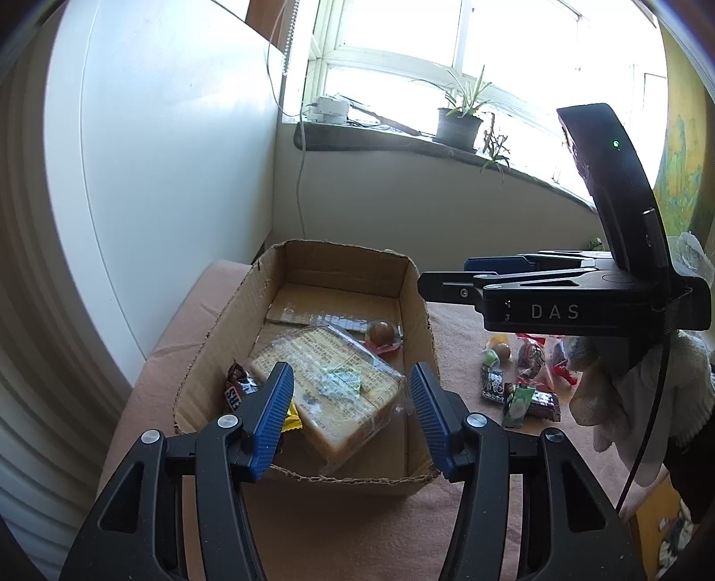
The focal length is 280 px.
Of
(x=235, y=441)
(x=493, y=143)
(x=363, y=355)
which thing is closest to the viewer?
(x=235, y=441)

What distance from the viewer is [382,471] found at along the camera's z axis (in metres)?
0.18

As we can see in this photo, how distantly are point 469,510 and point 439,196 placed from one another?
0.79 metres

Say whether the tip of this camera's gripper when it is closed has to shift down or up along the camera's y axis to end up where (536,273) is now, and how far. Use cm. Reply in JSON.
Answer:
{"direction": "up", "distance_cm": 4.6}

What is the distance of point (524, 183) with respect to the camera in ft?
2.27

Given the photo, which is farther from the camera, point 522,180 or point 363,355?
point 522,180

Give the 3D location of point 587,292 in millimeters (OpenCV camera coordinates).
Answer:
(87, -2, 74)

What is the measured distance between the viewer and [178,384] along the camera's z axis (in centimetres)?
20.9

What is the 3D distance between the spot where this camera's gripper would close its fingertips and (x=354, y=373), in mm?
81

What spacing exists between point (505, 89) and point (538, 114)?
26.4 centimetres

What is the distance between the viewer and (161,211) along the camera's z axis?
23.0 centimetres

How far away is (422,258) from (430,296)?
27.81 inches

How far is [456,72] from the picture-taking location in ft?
3.36

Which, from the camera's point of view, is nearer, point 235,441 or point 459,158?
point 235,441

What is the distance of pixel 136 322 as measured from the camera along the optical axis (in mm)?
209

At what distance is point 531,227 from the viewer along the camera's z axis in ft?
2.55

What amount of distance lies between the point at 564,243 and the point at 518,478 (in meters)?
0.99

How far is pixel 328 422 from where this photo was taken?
0.17 m

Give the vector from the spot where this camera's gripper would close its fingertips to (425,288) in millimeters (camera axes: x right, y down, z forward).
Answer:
(45, -40, 33)

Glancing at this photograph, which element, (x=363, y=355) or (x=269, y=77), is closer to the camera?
(x=363, y=355)

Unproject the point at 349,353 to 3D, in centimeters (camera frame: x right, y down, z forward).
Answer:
(-0.2, 4.5, 21.7)

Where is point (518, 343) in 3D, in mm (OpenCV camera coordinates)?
(226, 63, 323)

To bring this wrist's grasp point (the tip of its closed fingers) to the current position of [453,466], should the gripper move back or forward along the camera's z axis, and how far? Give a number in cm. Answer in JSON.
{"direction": "back", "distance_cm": 6.7}

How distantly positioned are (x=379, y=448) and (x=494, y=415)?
0.13 m

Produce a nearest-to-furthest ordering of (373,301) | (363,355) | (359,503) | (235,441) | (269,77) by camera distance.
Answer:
1. (235,441)
2. (359,503)
3. (363,355)
4. (373,301)
5. (269,77)

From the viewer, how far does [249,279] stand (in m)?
0.26

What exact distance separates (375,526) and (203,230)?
15.65 inches
